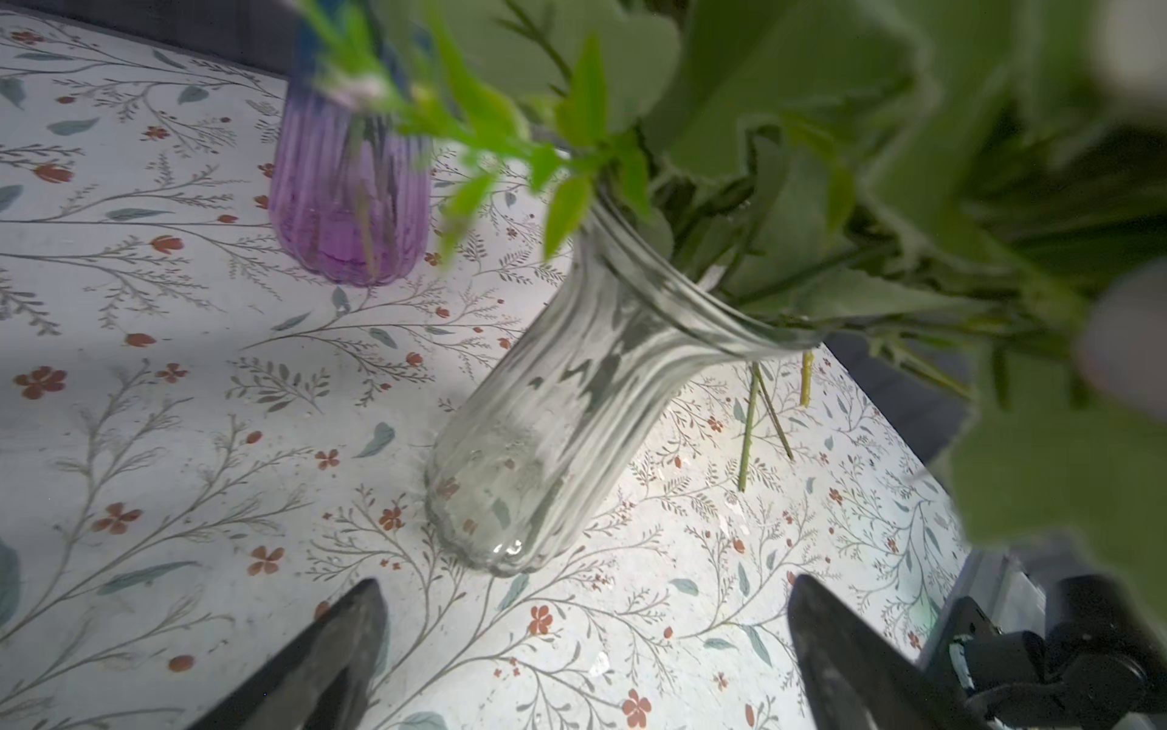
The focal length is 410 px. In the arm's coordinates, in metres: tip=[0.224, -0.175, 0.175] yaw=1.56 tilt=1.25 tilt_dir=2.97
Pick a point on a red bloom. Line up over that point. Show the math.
Red bloom: pixel (119, 518)
Where the gripper would land: (432, 693)
Error right in the picture ≈ -0.153 m
Error up in the picture ≈ 0.053 m
Picture right, in the arm's axes = (cos(yaw), sin(yaw)) = (cos(1.56), sin(1.56)) = (0.011, 1.000)
Picture up, in the arm's axes = (-sin(yaw), cos(yaw)) = (-1.000, 0.011)
Move = error right × picture right + error up × picture up = -0.153 × (0.011, 1.000) + 0.053 × (-1.000, 0.011) = (-0.055, -0.152) m
Goal = tip + move = (0.224, -0.175) + (-0.055, -0.152) = (0.169, -0.327) m
Distance to move = √((-0.055)² + (-0.152)²) = 0.162 m
Lined up before moving (within 0.02 m)? 0.162 ≥ 0.02, so no
